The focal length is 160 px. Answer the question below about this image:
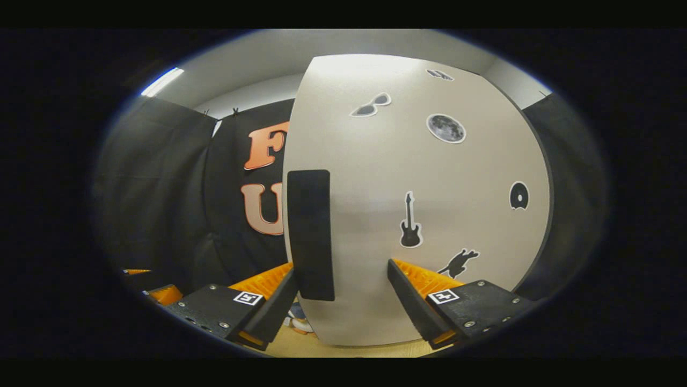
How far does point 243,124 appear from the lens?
62.2 cm

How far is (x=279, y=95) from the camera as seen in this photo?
0.827m

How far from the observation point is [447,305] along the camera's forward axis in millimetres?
54

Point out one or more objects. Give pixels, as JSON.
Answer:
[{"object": "black vertical handle", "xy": [310, 234]}]
